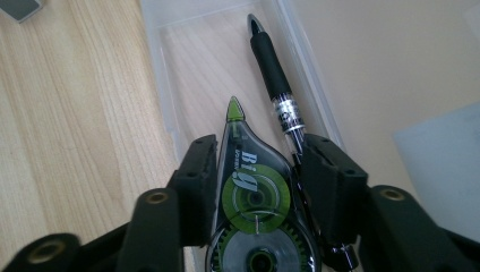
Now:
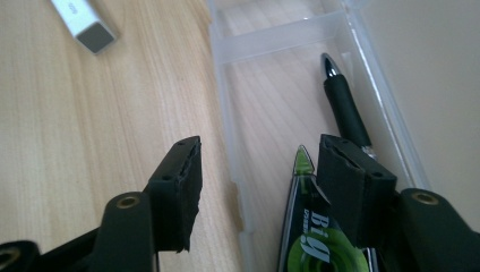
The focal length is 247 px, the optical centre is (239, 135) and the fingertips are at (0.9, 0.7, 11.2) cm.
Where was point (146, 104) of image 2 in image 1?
[82, 71]
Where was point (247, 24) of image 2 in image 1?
out of view
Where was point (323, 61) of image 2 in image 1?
[249, 21]
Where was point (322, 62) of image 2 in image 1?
[248, 22]
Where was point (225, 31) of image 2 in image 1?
out of view
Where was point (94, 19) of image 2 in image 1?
out of view
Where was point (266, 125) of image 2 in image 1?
[201, 83]
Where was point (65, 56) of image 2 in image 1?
out of view
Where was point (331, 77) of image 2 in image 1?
[256, 34]
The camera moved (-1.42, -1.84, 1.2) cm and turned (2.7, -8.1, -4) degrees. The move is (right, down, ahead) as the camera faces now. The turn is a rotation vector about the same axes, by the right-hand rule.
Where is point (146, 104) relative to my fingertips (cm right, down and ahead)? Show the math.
In image 1: (82, 71)
Lens distortion: small
With the camera's turn undone = (82, 71) rotated by (-2.7, 8.1, 4) degrees = (133, 79)
Shift in y = 79 - 104 = -25 px
Pixels from centre = 79 - 135 = -56 px
Depth = (focal length * move down - pixels from centre * move ahead) / shift = (247 * (-1.84) - (-56) * 1.2) / (-25) = (-454.48 - (-67.2)) / (-25) = -387.28 / (-25) = 15.5 cm
Right of the camera = (x - centre x) * depth / focal length = (146 - 239) * 15.5 / 247 = -5.8 cm
Down from the camera = (y - centre y) * depth / focal length = (104 - 135) * 15.5 / 247 = -1.9 cm
Offset = (right, down, depth) - fingertips = (-5.8, -1.9, 15.5) - (0.9, 0.7, 11.2) = (-6.7, -2.6, 4.3) cm
Between the fingers? no
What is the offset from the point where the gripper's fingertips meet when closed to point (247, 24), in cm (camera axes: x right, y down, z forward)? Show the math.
In image 1: out of view, so can't triangulate
Depth: about 15.5 cm
Right of the camera = (x - centre x) * depth / focal length = (247 - 239) * 15.5 / 247 = 0.5 cm
Down from the camera = (y - centre y) * depth / focal length = (24 - 135) * 15.5 / 247 = -7.0 cm
Offset = (right, down, depth) - fingertips = (0.5, -7.0, 15.5) - (0.9, 0.7, 11.2) = (-0.4, -7.7, 4.3) cm
Between the fingers? no
